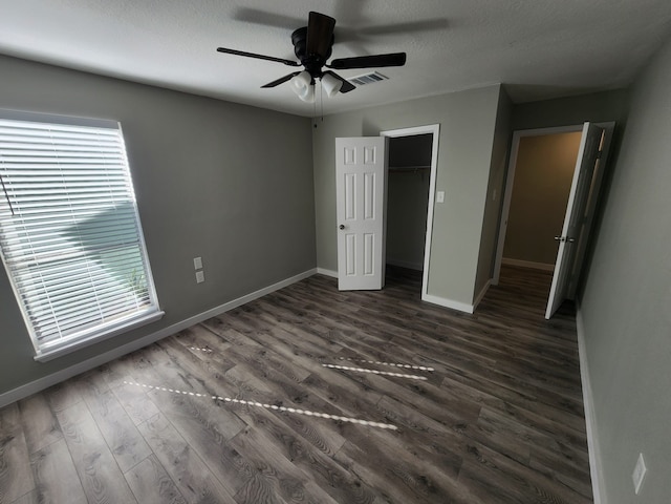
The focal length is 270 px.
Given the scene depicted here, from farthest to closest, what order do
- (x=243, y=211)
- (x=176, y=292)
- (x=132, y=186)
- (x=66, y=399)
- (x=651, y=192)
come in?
(x=243, y=211), (x=176, y=292), (x=132, y=186), (x=66, y=399), (x=651, y=192)

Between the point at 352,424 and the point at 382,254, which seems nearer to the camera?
the point at 352,424

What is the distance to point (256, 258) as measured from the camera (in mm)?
3602

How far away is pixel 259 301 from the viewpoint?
11.7 ft

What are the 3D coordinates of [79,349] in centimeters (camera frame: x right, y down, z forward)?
(-218, 82, 225)

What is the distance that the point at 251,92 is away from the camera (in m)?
2.74

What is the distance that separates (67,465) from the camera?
1543mm

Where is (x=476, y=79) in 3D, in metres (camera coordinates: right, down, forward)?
(1.29, -1.58, 2.42)

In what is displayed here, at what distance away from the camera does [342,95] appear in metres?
2.88

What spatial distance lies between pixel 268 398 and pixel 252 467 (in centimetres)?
50

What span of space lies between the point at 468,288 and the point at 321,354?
187 centimetres

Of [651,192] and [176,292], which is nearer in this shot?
[651,192]

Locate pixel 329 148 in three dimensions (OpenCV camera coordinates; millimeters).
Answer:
(-86, -1542, 3957)

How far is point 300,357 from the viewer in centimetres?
245

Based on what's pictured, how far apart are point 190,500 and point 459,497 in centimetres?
138

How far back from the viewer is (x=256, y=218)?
352 centimetres

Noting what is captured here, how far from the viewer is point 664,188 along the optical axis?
1312 mm

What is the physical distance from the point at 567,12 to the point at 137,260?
3.60 meters

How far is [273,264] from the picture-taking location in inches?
151

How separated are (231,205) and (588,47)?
11.1 feet

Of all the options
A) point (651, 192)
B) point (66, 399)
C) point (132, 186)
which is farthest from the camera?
point (132, 186)

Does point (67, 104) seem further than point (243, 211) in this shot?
No

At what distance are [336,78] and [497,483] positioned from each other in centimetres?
252
